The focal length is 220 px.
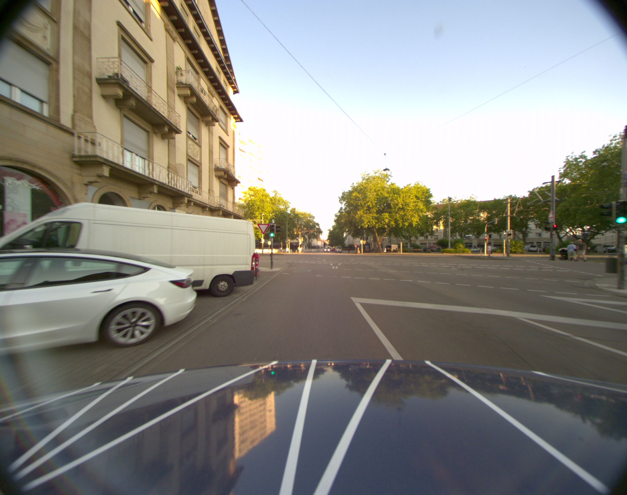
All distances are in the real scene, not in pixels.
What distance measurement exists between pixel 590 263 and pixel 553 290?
15183 millimetres

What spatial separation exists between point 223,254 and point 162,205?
9.01m

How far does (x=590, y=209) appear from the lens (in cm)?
3735

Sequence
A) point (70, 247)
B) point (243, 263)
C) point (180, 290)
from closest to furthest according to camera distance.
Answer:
point (180, 290)
point (70, 247)
point (243, 263)

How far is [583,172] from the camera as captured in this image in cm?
4432

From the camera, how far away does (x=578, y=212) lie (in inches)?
1510

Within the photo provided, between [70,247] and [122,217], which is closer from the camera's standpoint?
[70,247]

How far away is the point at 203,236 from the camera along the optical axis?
6.10 meters

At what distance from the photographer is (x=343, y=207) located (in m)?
55.6

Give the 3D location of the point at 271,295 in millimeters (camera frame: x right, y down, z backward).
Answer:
(-1524, 1581, -7686)

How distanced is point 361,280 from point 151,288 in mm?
8754

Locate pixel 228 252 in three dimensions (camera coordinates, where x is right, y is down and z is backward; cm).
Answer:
(-256, 8, -652)

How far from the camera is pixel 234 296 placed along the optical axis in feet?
24.3

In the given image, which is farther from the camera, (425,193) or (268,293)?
(425,193)

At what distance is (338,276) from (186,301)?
906cm

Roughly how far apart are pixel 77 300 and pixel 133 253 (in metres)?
2.46

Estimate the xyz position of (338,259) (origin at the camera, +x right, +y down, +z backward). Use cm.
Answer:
(287, 114, -2658)

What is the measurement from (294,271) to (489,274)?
1159 cm

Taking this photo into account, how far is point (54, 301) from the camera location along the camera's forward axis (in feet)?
9.33

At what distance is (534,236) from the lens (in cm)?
7885

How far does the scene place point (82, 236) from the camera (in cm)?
462

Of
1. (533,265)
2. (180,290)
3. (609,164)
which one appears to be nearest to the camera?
(180,290)

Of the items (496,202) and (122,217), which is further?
(496,202)
